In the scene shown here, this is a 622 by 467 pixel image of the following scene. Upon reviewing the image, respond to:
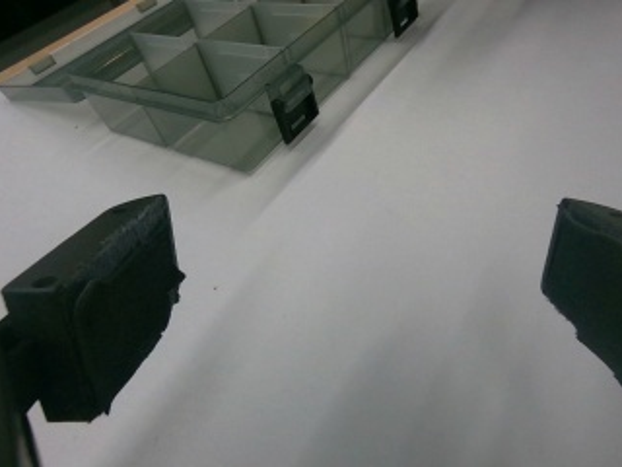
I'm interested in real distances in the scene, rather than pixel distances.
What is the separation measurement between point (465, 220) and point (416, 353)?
59mm

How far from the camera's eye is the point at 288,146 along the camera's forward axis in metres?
0.222

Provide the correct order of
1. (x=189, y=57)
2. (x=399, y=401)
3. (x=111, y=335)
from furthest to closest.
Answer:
(x=189, y=57) → (x=399, y=401) → (x=111, y=335)

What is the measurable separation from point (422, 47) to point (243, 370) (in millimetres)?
224

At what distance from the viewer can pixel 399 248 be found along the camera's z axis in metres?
0.162

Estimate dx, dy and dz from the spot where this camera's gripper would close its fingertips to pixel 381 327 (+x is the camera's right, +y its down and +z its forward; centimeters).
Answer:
(0.9, 3.0, 3.0)

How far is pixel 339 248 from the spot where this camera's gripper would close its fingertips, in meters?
0.058

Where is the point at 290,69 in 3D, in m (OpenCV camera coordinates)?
(-0.009, -0.078, 0.200)

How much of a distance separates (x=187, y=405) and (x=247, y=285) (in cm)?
4.8

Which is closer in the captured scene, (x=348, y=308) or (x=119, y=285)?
(x=119, y=285)

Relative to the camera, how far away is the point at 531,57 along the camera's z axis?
0.229 m

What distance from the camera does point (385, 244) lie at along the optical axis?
164mm

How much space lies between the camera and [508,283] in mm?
141

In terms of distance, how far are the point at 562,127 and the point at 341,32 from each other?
124 millimetres

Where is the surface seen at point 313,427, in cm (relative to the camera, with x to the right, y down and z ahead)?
(0.1, 5.7, 12.4)

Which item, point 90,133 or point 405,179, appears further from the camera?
point 90,133

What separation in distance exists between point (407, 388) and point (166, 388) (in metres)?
0.080

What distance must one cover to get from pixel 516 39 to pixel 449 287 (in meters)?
0.184

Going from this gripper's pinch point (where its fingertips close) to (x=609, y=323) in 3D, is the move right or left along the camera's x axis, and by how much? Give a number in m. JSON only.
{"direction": "right", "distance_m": 0.038}

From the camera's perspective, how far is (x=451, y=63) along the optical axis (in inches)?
9.56

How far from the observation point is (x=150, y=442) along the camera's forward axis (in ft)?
0.435

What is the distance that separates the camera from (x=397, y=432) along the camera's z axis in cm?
11.8

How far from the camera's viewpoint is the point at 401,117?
0.714 feet

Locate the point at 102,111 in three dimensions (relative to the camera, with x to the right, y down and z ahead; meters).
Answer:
(-0.127, -0.074, 0.262)

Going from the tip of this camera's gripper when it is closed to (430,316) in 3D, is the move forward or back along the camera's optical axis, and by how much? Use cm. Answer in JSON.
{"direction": "forward", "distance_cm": 2.9}

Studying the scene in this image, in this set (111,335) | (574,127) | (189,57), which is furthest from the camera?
(189,57)

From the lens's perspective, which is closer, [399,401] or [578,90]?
[399,401]
